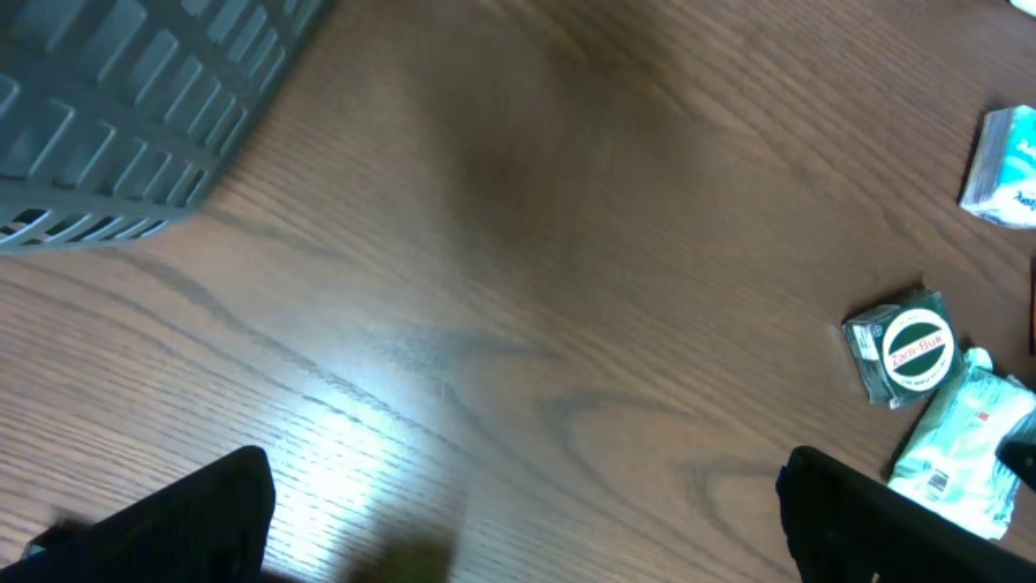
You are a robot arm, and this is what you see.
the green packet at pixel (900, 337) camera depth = 0.35 m
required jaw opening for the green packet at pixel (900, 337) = 0.07 m
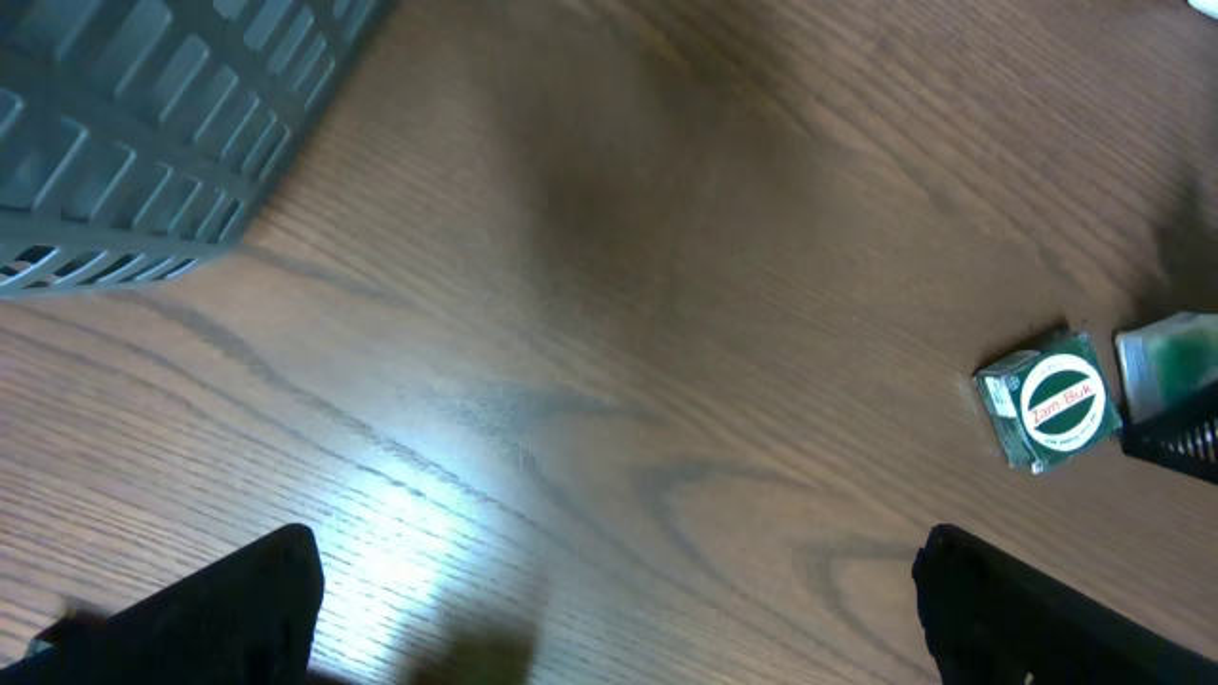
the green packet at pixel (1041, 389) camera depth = 0.35 m
